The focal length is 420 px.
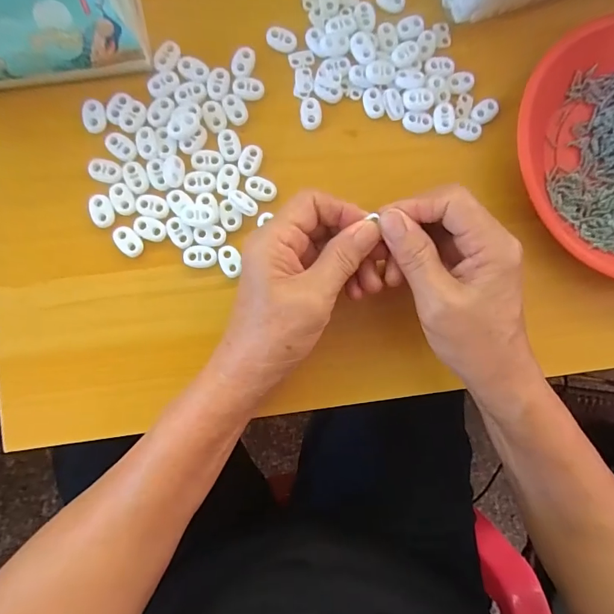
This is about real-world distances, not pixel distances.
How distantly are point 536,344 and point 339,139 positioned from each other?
0.226 m

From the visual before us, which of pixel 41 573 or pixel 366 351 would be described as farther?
pixel 366 351

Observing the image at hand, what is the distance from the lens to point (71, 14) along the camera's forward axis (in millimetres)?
247

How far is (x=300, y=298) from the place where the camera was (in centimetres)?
23.7

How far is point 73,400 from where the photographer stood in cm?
29.4

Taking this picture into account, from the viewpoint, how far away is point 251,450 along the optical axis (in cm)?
81.4

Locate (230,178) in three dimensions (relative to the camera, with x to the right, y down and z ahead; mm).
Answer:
(-54, -91, 299)

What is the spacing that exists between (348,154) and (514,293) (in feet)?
0.517

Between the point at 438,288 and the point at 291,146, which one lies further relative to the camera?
the point at 291,146

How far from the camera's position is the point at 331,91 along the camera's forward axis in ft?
1.005

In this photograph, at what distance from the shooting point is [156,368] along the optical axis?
0.981 ft

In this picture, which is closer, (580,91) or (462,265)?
(462,265)

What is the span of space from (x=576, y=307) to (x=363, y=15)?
11.06 inches

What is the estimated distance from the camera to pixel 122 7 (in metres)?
0.249

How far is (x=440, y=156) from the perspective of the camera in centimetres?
32.2

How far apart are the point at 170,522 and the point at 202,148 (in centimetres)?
24.7

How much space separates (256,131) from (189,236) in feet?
0.295

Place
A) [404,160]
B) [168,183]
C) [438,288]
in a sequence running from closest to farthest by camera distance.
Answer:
1. [438,288]
2. [168,183]
3. [404,160]

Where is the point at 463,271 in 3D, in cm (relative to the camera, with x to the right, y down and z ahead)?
(8.9, -2.0, 24.0)

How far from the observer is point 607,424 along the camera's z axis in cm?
48.2

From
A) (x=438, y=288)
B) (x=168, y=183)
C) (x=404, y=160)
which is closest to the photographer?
(x=438, y=288)

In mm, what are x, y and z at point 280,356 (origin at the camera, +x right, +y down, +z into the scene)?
(-15, 28, 241)

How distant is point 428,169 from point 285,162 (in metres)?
0.110
